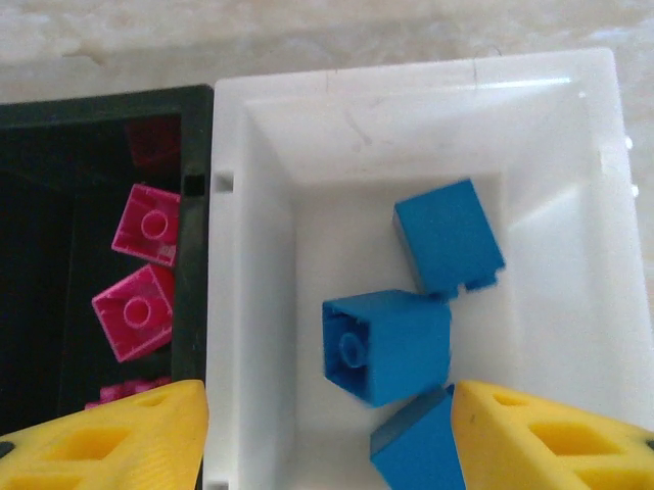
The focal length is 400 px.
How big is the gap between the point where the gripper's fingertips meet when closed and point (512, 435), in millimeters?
41

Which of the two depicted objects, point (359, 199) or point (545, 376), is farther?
point (359, 199)

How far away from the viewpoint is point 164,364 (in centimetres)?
19.4

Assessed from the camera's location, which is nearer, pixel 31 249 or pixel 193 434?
pixel 193 434

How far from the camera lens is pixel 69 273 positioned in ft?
0.683

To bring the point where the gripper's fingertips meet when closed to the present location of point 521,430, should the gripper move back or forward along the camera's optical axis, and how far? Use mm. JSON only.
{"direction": "back", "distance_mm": 26}

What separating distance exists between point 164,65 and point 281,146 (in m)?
0.122

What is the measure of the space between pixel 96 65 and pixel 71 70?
0.016 m

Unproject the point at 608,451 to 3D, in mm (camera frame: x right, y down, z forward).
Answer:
(45, 32, 64)

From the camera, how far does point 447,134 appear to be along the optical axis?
0.145 m

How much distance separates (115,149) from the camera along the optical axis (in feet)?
0.510

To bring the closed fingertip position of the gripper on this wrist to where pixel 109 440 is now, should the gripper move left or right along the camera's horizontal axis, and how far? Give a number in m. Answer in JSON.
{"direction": "left", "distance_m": 0.039}

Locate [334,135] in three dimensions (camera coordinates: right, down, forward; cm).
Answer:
(0.3, -4.1, 14.6)

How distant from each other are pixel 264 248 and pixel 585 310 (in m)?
0.103

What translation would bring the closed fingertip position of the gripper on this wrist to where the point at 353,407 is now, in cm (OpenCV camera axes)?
(1.1, 3.6, 8.8)

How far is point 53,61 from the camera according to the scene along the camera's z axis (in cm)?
23.5

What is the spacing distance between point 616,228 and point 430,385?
0.263 feet

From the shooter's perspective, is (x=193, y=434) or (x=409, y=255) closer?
(x=193, y=434)

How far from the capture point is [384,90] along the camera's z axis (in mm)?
122

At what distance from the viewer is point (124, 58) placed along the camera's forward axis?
0.751ft

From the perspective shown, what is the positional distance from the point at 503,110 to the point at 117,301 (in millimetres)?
176

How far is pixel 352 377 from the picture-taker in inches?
6.26

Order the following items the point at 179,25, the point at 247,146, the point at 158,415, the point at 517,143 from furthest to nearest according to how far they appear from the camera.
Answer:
the point at 179,25
the point at 517,143
the point at 247,146
the point at 158,415

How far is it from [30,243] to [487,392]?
8.01 inches

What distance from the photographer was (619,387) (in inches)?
4.04

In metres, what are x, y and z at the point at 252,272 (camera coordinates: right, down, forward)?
(-0.024, 0.007, 0.129)

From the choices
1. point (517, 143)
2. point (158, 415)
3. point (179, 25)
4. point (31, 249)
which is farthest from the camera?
point (179, 25)
